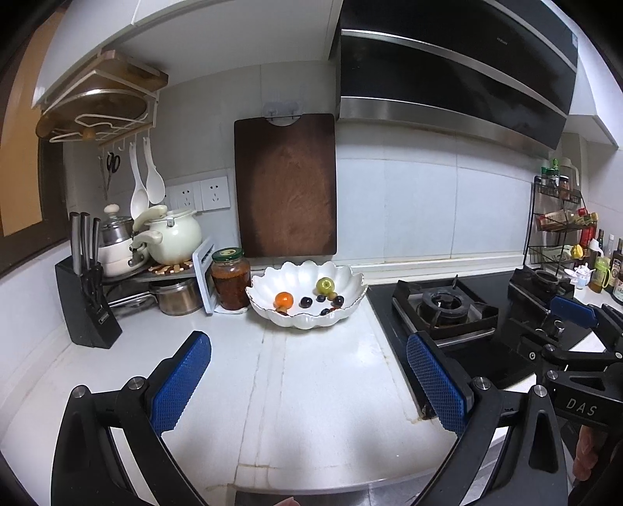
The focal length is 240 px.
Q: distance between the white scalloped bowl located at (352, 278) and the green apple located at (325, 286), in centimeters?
about 7.5 cm

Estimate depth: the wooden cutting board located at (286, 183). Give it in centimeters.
about 59.8 cm

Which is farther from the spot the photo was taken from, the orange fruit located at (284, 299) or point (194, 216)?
point (194, 216)

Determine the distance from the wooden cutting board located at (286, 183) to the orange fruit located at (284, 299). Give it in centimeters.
about 29.7 cm

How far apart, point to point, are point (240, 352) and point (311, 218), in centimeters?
about 38.1 cm

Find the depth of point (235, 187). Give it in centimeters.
about 61.9 cm

